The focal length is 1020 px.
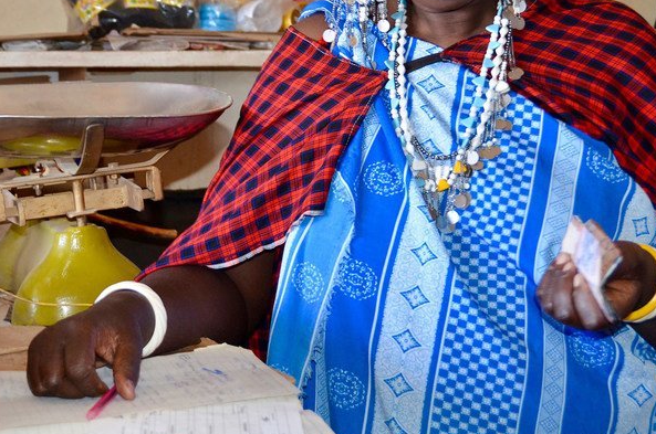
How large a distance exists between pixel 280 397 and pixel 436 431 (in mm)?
451

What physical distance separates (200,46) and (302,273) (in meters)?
0.85

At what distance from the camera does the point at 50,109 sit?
1.62m

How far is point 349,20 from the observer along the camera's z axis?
56.2 inches

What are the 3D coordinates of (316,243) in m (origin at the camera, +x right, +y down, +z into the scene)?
(-0.01, 0.03, 1.31)

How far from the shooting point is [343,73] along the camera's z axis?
1398mm

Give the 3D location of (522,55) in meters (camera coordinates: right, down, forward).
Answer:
(0.25, -0.21, 1.33)

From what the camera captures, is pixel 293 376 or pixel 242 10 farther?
pixel 242 10

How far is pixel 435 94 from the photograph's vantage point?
1.35m

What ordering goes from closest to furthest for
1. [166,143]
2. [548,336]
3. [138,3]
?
[548,336]
[166,143]
[138,3]

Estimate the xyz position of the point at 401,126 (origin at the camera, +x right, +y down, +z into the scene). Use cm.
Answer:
(9, -12, 131)

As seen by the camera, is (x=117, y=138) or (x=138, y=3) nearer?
(x=117, y=138)

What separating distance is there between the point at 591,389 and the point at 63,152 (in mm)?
754

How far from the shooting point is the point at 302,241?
4.31 ft

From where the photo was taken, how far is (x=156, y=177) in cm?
151

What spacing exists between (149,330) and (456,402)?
1.28 ft

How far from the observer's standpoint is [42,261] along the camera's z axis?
1467 mm

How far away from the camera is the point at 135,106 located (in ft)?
5.43

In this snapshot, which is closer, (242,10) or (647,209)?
(647,209)

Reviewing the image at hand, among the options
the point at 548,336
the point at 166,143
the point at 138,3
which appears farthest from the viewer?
the point at 138,3

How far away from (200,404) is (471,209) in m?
0.55

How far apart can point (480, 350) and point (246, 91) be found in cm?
139

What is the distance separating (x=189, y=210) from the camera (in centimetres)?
237
